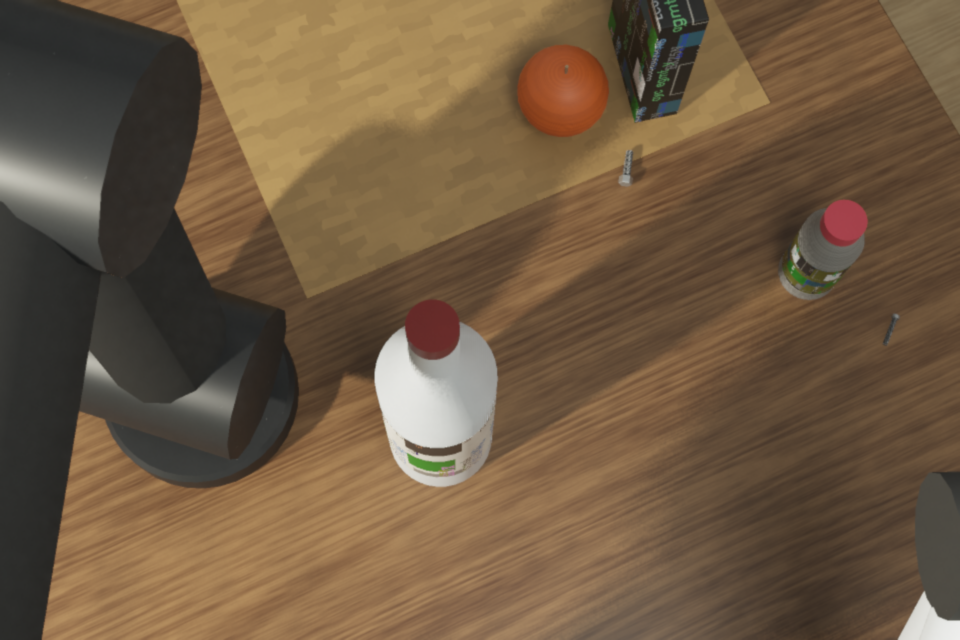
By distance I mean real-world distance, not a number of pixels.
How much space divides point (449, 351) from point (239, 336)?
7.55 inches

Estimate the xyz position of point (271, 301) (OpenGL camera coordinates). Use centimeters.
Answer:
(-15.9, 1.4, -110.4)

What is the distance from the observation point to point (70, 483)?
41.88 inches

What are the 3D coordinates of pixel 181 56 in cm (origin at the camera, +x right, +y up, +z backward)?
(-12.8, 11.3, -62.1)

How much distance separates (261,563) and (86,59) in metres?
0.545

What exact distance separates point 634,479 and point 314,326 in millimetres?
267

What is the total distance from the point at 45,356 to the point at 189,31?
61.5 cm

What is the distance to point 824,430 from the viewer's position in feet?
3.546

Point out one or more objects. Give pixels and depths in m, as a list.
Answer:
- bolt (627, 170): 1.128 m

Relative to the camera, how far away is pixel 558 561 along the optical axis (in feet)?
3.451

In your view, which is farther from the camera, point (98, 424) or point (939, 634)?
point (98, 424)

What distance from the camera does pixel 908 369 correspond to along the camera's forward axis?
1.094 meters

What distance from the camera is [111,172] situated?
0.581 meters

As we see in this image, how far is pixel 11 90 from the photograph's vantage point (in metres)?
0.576

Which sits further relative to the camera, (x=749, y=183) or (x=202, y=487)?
(x=749, y=183)

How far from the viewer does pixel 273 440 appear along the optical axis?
1042 mm

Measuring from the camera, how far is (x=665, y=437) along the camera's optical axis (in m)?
1.078

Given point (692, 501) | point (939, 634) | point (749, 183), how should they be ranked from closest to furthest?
point (939, 634)
point (692, 501)
point (749, 183)
